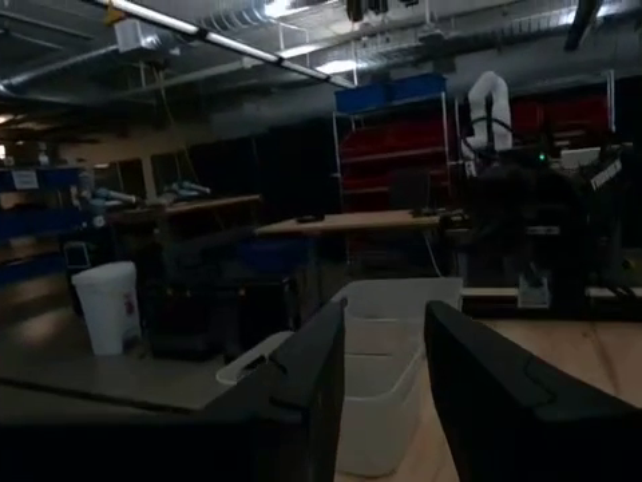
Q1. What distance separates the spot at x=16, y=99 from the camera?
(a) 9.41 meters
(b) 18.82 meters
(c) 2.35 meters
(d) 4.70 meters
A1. d

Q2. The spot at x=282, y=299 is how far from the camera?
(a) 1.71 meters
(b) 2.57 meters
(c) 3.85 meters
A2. b

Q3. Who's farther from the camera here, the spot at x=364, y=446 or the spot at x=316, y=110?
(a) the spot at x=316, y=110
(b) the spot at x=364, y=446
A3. a

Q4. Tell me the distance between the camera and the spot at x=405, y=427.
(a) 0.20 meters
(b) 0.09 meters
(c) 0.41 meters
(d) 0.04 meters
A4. c

